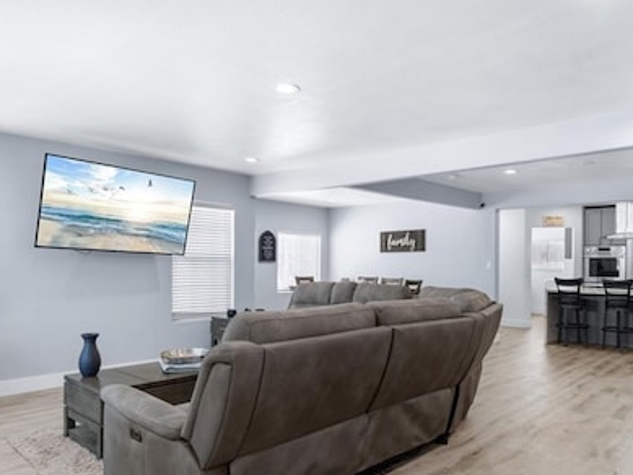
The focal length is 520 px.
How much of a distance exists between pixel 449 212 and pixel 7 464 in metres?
7.48

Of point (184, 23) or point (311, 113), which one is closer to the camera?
point (184, 23)

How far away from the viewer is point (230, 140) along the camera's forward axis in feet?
16.7

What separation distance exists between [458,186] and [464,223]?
44.4 inches

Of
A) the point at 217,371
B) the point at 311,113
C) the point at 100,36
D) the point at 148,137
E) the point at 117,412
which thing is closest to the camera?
the point at 217,371

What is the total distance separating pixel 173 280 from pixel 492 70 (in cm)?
443

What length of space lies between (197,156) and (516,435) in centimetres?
424

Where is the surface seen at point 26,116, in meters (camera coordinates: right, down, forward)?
(-2.35, -0.98, 4.43)

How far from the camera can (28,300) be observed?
5.05 metres

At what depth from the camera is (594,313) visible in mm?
7876

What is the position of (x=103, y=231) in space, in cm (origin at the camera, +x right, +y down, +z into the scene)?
(-212, -5, 533)

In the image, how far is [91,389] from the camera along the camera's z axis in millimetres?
3384

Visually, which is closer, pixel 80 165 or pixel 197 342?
pixel 80 165

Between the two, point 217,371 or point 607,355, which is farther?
point 607,355

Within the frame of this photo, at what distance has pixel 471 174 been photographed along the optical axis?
6.84 meters

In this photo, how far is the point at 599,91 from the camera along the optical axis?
139 inches

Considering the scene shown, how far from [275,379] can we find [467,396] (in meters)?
2.13

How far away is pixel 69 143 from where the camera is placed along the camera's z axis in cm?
538

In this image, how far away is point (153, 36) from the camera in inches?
113

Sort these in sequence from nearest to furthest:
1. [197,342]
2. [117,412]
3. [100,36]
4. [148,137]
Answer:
1. [117,412]
2. [100,36]
3. [148,137]
4. [197,342]

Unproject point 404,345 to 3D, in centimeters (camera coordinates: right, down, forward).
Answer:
(48, 59, 279)

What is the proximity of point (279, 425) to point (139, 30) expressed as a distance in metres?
2.10

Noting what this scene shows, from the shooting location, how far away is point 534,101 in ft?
12.4
